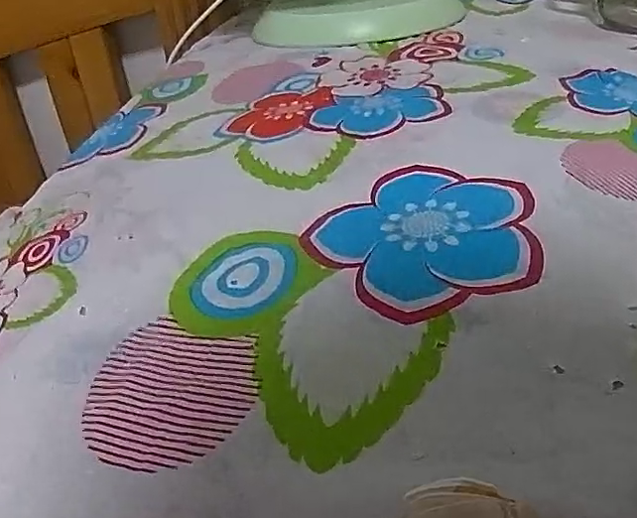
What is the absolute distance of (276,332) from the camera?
18.4 centimetres

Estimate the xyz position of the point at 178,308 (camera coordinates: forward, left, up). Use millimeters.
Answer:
(203, 48, -15)

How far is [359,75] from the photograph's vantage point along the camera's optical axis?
364 mm

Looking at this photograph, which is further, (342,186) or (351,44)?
(351,44)

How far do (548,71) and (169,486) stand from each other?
1.021 feet

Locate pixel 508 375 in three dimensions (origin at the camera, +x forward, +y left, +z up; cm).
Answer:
(15.4, -5.0, -3.1)

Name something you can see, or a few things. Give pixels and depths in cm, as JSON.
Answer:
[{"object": "flowered tablecloth", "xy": [220, 385], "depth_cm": 17.1}]

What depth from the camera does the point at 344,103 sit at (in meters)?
0.327

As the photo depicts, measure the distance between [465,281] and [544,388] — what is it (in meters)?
0.050

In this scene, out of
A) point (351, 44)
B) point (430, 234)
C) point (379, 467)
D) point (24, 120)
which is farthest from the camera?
point (24, 120)

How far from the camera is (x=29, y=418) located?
0.174 meters

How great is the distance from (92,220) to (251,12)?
38.8 centimetres

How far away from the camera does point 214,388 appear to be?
17.0cm

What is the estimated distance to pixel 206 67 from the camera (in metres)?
0.433

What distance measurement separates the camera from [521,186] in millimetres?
231

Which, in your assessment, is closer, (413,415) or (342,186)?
(413,415)

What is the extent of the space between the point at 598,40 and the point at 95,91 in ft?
1.706

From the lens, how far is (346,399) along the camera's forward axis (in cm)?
15.7
